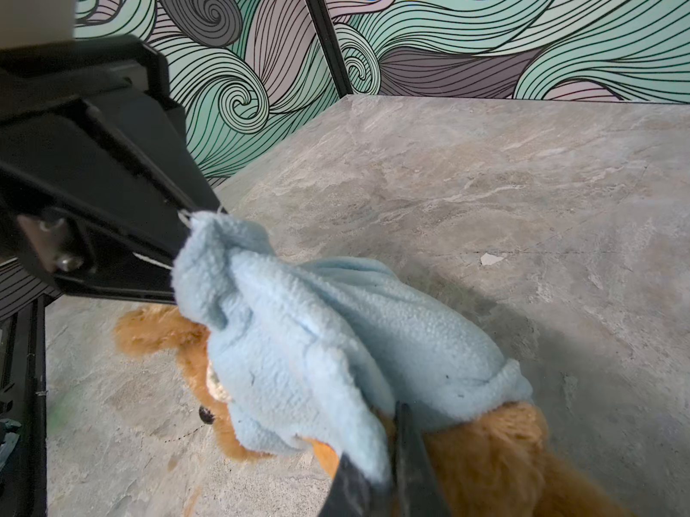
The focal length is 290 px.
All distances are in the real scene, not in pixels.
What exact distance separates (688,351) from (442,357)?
21.0 centimetres

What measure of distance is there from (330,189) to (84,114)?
1.235 ft

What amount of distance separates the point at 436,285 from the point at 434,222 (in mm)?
88

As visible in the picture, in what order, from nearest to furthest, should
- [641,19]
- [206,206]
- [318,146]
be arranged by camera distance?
1. [206,206]
2. [641,19]
3. [318,146]

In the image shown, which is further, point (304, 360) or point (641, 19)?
point (641, 19)

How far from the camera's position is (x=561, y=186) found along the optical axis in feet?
0.954

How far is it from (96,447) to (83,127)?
0.327m

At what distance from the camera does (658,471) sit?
0.139 metres

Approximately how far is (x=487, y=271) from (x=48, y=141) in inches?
10.95

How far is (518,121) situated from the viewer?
0.401 meters

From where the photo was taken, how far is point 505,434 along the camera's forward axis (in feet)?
0.281

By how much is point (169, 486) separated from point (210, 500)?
0.044 metres

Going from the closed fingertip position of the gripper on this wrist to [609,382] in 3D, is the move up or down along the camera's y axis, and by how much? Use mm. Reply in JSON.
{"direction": "down", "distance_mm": 28}

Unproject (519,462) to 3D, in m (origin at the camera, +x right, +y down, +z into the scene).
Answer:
(0.052, 0.058, 0.082)

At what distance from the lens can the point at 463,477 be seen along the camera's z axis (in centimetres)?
8.2

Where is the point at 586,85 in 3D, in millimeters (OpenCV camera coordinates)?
(366, -246, 392)

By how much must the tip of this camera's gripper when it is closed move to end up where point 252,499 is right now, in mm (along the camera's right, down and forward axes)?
(-76, 112, 126)

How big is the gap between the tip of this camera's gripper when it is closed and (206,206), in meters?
0.089

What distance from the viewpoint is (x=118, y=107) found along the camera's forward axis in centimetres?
10.3

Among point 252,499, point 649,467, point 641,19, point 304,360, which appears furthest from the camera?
point 641,19

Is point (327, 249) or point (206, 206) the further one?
point (327, 249)

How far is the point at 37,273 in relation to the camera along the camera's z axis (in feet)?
0.391

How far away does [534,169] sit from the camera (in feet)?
1.064

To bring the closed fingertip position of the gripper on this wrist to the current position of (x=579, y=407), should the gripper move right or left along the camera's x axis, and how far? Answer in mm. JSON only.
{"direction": "right", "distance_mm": 140}

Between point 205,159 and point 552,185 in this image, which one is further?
point 205,159

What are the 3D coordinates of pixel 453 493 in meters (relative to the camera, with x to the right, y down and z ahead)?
(0.031, 0.063, 0.080)

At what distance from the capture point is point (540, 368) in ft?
0.635
